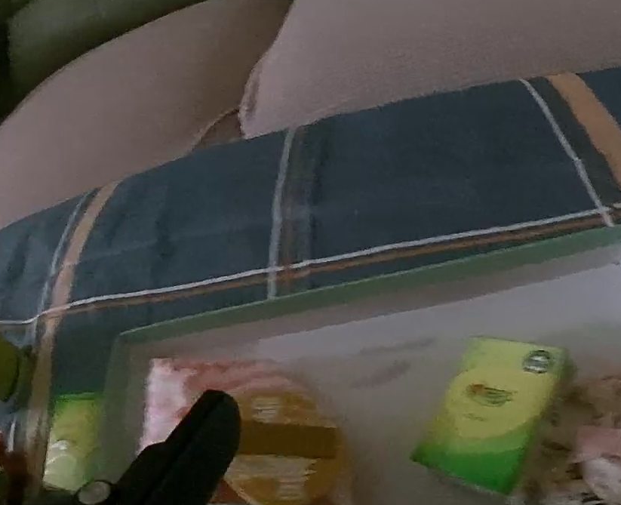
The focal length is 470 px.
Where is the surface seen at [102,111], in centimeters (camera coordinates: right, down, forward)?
(-30.4, -19.3, 59.3)

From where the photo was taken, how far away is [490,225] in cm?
25.2

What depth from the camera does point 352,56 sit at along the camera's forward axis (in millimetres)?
454

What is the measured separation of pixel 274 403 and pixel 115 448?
0.382ft

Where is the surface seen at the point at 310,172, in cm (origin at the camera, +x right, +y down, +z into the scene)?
(-0.1, -5.8, 33.7)

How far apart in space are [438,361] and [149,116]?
47.0 centimetres

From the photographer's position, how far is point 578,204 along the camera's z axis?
0.24 meters

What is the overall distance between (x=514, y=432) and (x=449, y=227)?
0.14m

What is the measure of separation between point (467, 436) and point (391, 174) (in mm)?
191

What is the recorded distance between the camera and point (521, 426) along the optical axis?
150 millimetres

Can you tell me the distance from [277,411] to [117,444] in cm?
11.8

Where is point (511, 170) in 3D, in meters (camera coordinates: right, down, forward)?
(0.127, -0.054, 0.274)

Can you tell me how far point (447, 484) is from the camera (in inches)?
6.95

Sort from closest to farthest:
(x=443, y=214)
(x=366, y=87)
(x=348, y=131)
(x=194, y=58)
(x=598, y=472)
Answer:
(x=598, y=472), (x=443, y=214), (x=348, y=131), (x=366, y=87), (x=194, y=58)

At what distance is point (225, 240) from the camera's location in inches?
12.62

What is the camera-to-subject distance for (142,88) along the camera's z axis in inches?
23.21

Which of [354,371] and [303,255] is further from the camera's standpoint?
[303,255]

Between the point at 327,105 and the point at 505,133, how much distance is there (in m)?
0.18

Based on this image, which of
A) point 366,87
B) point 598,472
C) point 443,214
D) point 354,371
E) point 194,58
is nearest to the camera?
point 598,472

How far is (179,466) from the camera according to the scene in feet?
0.28

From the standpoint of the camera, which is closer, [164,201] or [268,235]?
[268,235]

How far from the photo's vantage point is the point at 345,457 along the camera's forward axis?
166 mm
